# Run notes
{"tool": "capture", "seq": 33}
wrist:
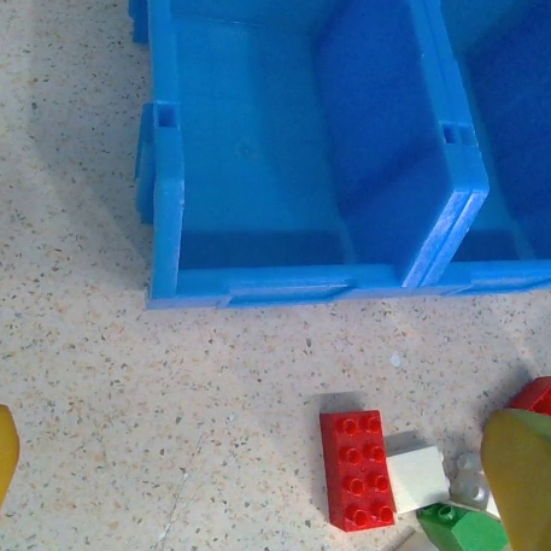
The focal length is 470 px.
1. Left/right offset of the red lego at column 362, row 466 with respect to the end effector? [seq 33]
About 66mm to the right.
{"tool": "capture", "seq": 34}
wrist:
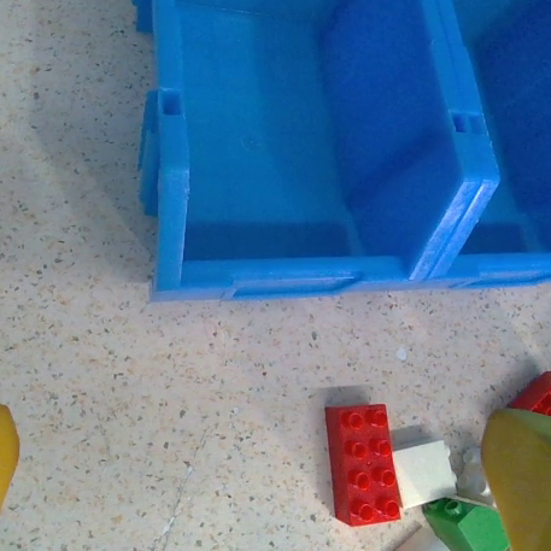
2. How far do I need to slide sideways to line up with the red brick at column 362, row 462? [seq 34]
Estimate: 65mm to the right.
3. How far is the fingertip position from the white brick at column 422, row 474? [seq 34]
Estimated at 232mm.
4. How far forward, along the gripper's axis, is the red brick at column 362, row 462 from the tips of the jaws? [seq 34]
It's 119mm.
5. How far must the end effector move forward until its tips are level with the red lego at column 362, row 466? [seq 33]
Looks like 120mm.
